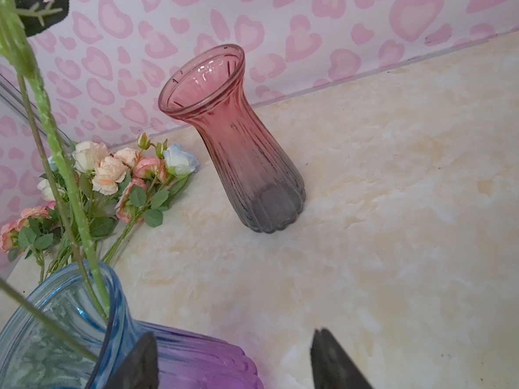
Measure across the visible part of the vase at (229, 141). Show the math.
Physical span ≈ 22.3 cm
Edges: (192, 59), (271, 232)
Apparent span = √((271 - 192)² + (232 - 59)²) = 190 px
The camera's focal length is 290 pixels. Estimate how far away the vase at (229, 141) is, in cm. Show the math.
Depth = focal length × physical span / apparent span = 290 × 22.3 / 190 = 34.0 cm
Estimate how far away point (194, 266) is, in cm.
43.5
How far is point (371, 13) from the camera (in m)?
0.475
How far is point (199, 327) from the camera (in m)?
0.374
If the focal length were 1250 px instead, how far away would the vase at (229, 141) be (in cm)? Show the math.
Depth = focal length × physical span / apparent span = 1250 × 22.3 / 190 = 146.7 cm
